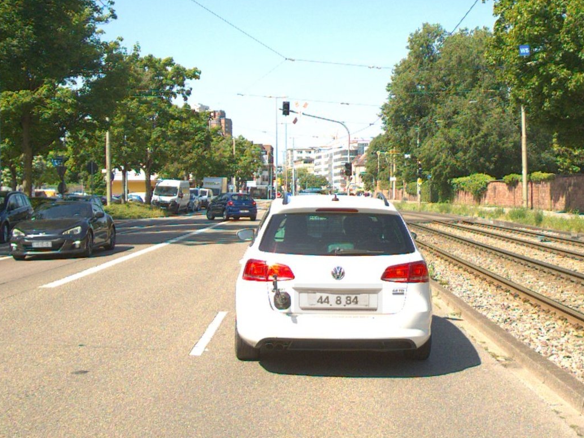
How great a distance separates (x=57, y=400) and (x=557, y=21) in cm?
3982

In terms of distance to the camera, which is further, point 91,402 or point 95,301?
point 95,301

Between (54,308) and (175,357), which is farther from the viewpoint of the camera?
(54,308)

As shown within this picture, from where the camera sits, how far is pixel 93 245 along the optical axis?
77.7ft

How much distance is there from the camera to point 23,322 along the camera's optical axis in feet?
34.1

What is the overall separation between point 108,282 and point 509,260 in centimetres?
966

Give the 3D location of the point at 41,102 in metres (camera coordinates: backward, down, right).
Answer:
(-43.03, -5.20, -11.68)

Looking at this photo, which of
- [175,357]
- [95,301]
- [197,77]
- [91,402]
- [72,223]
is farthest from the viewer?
[197,77]

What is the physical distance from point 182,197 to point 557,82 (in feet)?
117

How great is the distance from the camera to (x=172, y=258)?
20.5 m

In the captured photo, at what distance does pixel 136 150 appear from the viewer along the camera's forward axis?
2453 inches

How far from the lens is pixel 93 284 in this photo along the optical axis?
580 inches

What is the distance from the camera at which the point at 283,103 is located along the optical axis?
5234cm

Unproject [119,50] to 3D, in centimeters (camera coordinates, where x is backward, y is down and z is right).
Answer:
(-4651, -816, -874)

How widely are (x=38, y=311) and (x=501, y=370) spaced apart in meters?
6.21

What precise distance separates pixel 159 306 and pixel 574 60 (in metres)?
36.8

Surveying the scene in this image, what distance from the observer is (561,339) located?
363 inches

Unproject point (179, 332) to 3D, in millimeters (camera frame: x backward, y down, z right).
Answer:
(-9772, 1141, -1191)

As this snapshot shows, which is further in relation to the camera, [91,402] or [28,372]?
[28,372]

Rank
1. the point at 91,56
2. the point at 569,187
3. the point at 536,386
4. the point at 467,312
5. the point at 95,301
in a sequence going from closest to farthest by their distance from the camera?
the point at 536,386, the point at 467,312, the point at 95,301, the point at 91,56, the point at 569,187

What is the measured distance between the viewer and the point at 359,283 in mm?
7033

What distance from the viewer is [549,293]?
45.5 feet

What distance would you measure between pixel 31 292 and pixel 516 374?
8.10m
